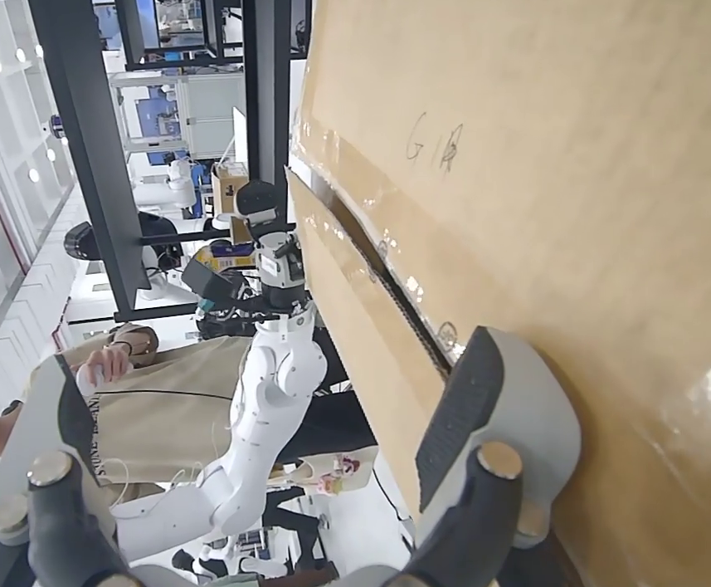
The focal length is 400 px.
How far away from the viewer does the spot at pixel <537, 232> sit?
[A] 1.9 in
[B] 2.8 in
[C] 4.0 in
[C] 4.0 in

Does the spot at pixel <111, 549> appear closer to the camera than the spot at pixel <151, 529> in this picture?
[A] No
[B] Yes
[B] Yes

Quick check: how far is the spot at pixel <151, 529> from the spot at pixel <111, 549>?
[A] 6.9 in
[B] 12.7 in
[C] 23.5 in
[D] 43.4 in
[C] 23.5 in

Find the distance between the spot at pixel <55, 41> and the spot at pixel <592, 547>.
[A] 28.7 in
[B] 14.5 in
[A] 28.7 in

Is the camera closer to the spot at pixel <41, 525> than to the spot at pixel <592, 547>?
[A] No
[B] Yes
[B] Yes

